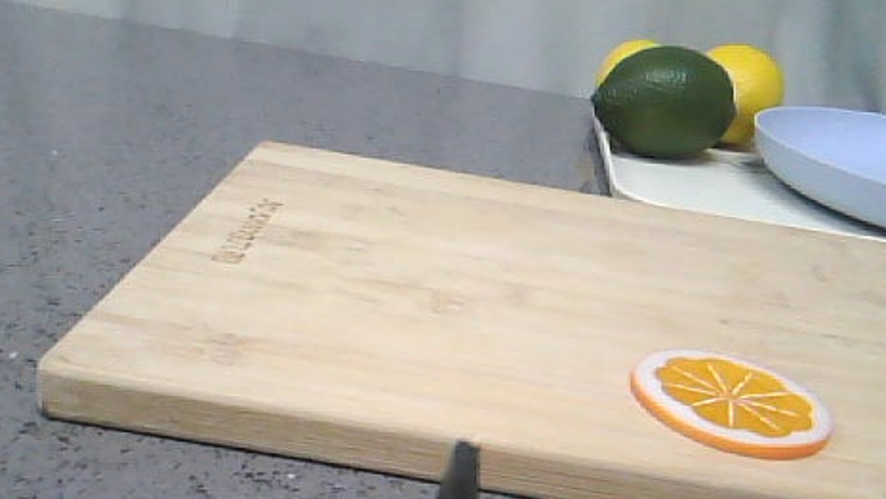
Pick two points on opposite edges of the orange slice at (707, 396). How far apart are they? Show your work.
Real span ≈ 5.8 cm
Opposite edges: (632, 371), (827, 436)
Span in the image = √((827 - 632)² + (436 - 371)²) = 206 px
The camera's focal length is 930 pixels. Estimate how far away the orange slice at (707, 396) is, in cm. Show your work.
Depth = focal length × real span / span in the image = 930 × 5.8 / 206 = 26.2 cm
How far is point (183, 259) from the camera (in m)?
0.323
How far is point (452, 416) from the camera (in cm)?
25.8
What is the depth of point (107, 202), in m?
0.405
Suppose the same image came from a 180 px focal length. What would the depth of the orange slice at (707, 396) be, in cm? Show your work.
Depth = focal length × real span / span in the image = 180 × 5.8 / 206 = 5.1 cm
